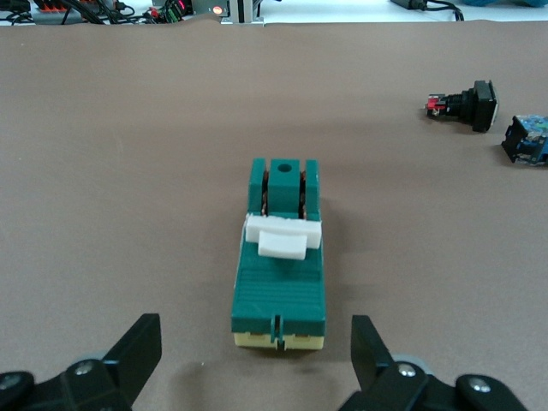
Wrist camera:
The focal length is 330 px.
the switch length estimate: 4 inches
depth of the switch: 6 inches
